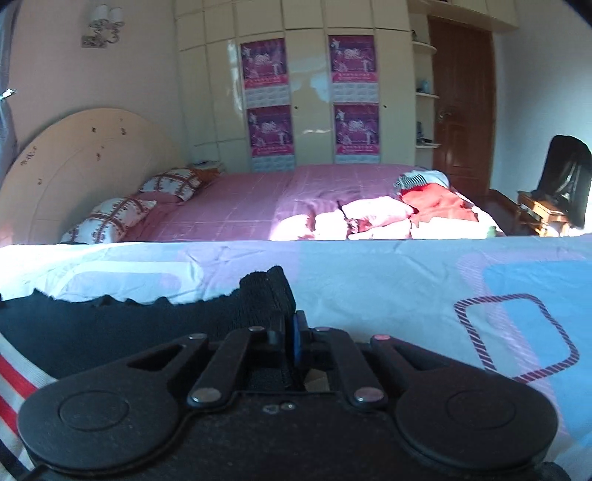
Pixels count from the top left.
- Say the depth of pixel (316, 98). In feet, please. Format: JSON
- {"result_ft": 6.8}
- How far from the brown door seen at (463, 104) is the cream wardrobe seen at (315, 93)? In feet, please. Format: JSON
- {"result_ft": 5.6}
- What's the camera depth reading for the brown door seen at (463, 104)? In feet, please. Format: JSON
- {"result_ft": 7.4}
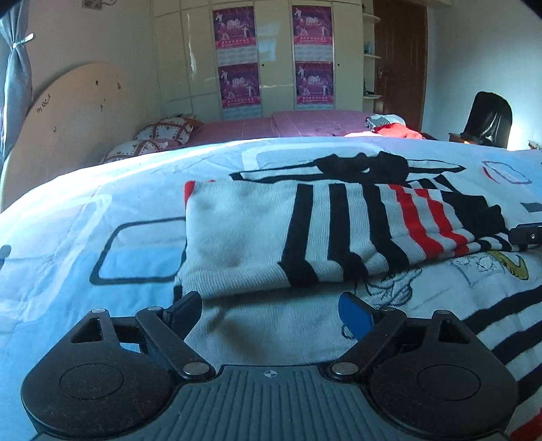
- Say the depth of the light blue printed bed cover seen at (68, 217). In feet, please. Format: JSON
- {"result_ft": 0.9}
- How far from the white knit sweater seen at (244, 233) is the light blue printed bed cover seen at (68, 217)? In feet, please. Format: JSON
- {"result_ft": 0.9}
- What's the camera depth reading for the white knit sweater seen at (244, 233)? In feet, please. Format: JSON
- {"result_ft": 0.6}
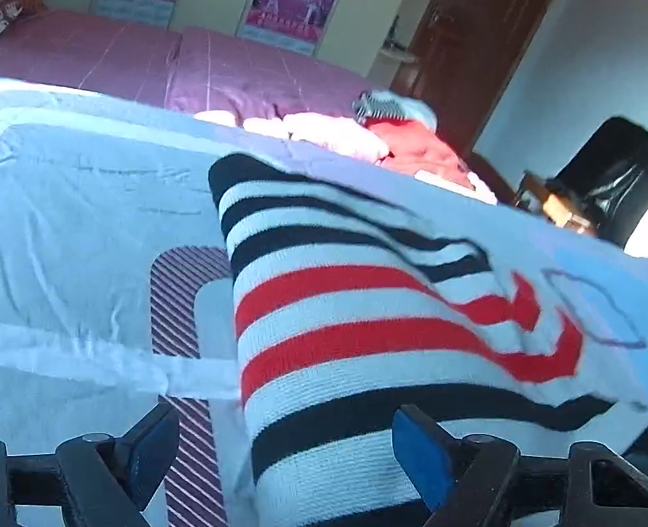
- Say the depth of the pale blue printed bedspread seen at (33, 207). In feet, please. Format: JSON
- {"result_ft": 0.9}
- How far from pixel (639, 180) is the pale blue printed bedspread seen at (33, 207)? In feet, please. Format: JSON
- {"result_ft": 9.0}
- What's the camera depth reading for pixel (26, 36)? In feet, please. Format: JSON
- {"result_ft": 4.1}
